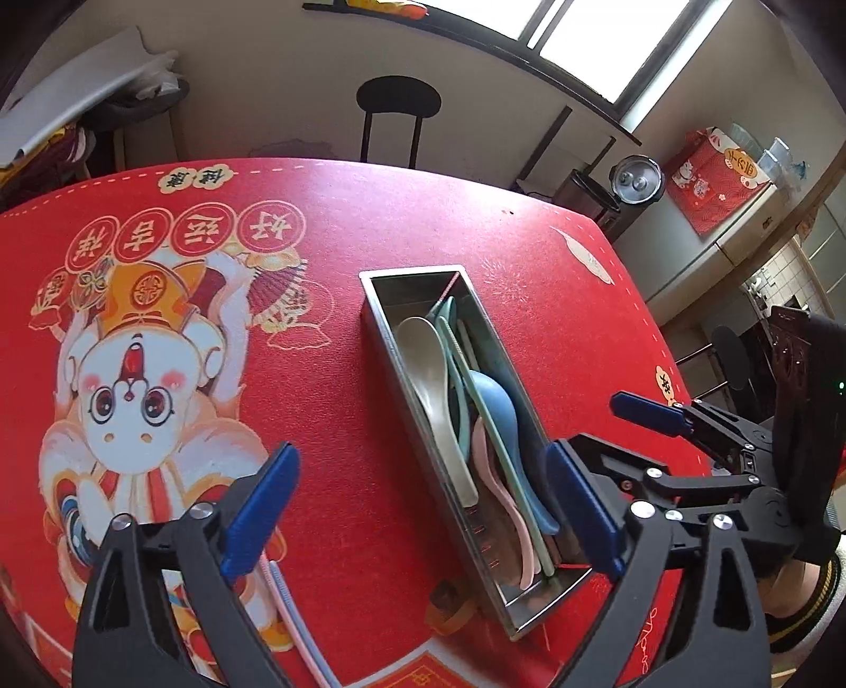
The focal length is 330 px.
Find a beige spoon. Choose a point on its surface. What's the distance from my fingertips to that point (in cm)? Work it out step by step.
Where the fingertips would meet: at (419, 437), depth: about 13.1 cm
Beige spoon: at (424, 359), depth: about 25.2 cm
Forward = object depth - fingertip depth = 25.2 - 13.1 = 12.1 cm
Right of the fingertips: about 0.3 cm
Down from the fingertips: about -2.9 cm
Distance = sqrt(forward^2 + right^2 + down^2) = sqrt(12.1^2 + 0.3^2 + (-2.9)^2) = 12.4 cm
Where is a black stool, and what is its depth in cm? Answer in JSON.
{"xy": [383, 94], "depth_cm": 63.2}
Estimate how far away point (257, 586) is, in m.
0.15
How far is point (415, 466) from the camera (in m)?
0.23
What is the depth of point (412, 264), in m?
0.32
